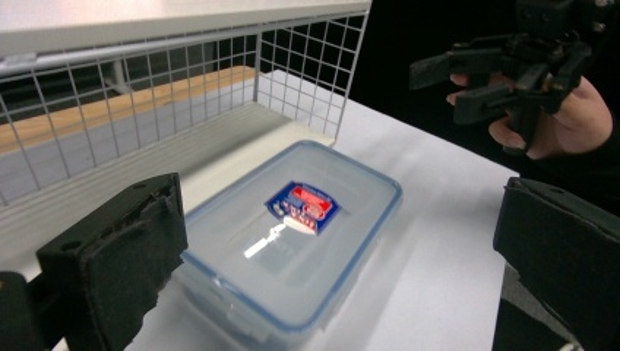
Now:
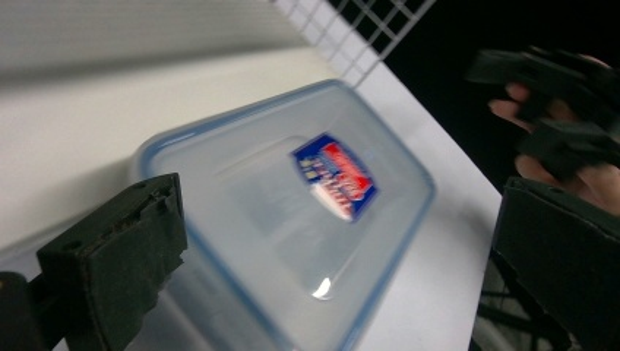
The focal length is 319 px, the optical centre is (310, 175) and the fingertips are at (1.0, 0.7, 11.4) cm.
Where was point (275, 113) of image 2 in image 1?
[252, 181]
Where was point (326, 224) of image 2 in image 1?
[298, 241]
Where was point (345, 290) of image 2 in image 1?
[317, 279]
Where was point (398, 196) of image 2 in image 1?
[361, 206]
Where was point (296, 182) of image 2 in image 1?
[273, 221]
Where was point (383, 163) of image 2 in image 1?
[345, 185]
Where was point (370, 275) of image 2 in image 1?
[338, 266]
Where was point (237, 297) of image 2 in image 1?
[240, 299]
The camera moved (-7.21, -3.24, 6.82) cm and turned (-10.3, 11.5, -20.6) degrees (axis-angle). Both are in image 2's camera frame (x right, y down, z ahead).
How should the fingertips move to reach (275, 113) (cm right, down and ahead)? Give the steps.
In image 1: (252, 181)
Lens distortion: small
With the camera's turn undone = (252, 181) rotated by (10.3, -11.5, 20.6) degrees = (194, 88)
Parallax in x = 194 - 275 = -81 px
Pixels from centre = 194 - 310 = -116 px
Depth = (focal length · move right - pixels from centre · move ahead) / parallax = (319 · (-7.21) - (-116) · 6.82) / (-81) = (-2299.99 - (-791.12)) / (-81) = -1508.87 / (-81) = 18.6 cm
Right of the camera = (x - centre x) · depth / focal length = (275 - 310) · 18.6 / 319 = -2.0 cm
Down from the camera = (y - centre y) · depth / focal length = (113 - 175) · 18.6 / 319 = -3.6 cm
From the fingertips = (right, down, depth) - fingertips = (-2.0, -3.6, 18.6) - (1.0, 0.7, 11.4) = (-3.0, -4.3, 7.2) cm
Between the fingers? no
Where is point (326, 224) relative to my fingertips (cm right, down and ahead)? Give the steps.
In image 1: (298, 241)
Lens distortion: small
With the camera's turn undone = (298, 241) rotated by (10.3, -11.5, 20.6) degrees = (222, 165)
Parallax in x = 222 - 326 = -104 px
Pixels from centre = 222 - 310 = -88 px
Depth = (focal length · move right - pixels from centre · move ahead) / parallax = (319 · (-7.21) - (-88) · 6.82) / (-104) = (-2299.99 - (-600.16)) / (-104) = -1699.83 / (-104) = 16.3 cm
Right of the camera = (x - centre x) · depth / focal length = (326 - 310) · 16.3 / 319 = 0.8 cm
Down from the camera = (y - centre y) · depth / focal length = (224 - 175) · 16.3 / 319 = 2.5 cm
From the fingertips = (right, down, depth) - fingertips = (0.8, 2.5, 16.3) - (1.0, 0.7, 11.4) = (-0.2, 1.8, 4.9) cm
Between the fingers? no
